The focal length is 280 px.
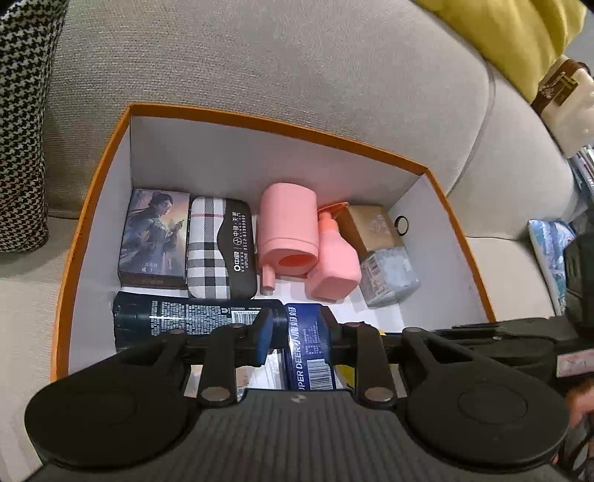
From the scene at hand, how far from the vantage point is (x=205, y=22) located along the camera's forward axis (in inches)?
6.23

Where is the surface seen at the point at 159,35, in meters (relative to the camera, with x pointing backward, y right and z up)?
(-0.151, -0.111, 0.170)

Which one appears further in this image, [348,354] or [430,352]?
[348,354]

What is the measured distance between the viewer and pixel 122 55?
14.9cm

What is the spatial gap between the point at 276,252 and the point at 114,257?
5.24 inches

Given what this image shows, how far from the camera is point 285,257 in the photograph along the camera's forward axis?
0.807 feet

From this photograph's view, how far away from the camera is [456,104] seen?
0.280m

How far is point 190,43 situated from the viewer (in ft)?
0.544

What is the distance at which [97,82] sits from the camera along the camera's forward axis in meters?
0.154

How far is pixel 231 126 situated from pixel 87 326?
17.4cm

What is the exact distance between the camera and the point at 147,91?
179 millimetres

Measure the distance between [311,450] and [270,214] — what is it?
0.213 m

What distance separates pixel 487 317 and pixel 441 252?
0.084m

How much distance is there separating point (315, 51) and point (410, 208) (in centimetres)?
19.6

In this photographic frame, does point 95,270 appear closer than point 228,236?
Yes

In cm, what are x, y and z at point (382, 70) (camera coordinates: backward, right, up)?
(-23.0, 8.5, 18.0)

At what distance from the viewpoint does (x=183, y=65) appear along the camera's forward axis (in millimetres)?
176

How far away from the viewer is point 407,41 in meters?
0.215

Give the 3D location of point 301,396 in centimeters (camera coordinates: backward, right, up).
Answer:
(-6.0, 0.1, -3.6)

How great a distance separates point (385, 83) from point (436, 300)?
231mm

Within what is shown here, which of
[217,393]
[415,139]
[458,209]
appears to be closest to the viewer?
[217,393]

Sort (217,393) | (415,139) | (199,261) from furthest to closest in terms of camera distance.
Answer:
1. (415,139)
2. (199,261)
3. (217,393)

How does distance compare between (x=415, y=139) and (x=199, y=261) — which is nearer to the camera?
(x=199, y=261)
